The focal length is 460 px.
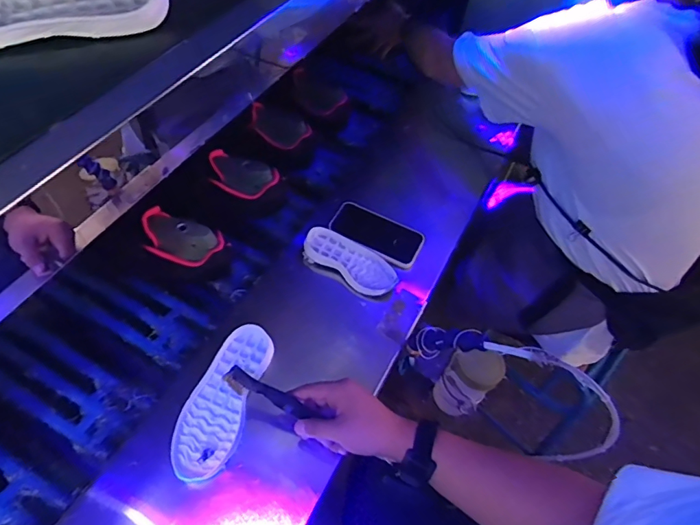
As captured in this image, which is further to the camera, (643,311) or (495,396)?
(495,396)

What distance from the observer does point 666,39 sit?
0.618 m

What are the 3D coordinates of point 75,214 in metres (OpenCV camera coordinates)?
(-0.592, -0.103, 1.002)

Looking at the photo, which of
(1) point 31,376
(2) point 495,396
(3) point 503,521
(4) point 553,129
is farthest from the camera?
(2) point 495,396

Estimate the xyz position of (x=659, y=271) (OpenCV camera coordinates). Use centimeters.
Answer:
(51.3, 1.5, 76.9)

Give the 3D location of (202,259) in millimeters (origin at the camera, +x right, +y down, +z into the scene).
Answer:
(-229, -5, 718)

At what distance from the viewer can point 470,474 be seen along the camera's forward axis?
509 millimetres

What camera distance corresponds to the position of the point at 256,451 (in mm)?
592

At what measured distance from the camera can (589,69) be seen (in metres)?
0.671

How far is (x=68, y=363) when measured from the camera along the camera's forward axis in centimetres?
68.7

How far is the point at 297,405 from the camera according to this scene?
22.14 inches

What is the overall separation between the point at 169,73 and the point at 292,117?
1.466ft

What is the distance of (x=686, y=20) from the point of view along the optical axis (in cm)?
64.0

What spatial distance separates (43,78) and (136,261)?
0.374m

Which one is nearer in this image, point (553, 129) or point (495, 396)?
point (553, 129)

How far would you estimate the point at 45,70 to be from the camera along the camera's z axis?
45.1 centimetres

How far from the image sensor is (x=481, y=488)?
504 mm

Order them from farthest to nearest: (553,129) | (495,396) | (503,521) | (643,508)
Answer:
(495,396) > (553,129) > (503,521) > (643,508)

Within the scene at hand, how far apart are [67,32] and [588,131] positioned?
70.2 centimetres

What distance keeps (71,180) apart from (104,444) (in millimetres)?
609

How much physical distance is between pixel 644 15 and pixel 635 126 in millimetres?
145

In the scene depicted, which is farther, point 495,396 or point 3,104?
point 495,396

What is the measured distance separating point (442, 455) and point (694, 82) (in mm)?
589
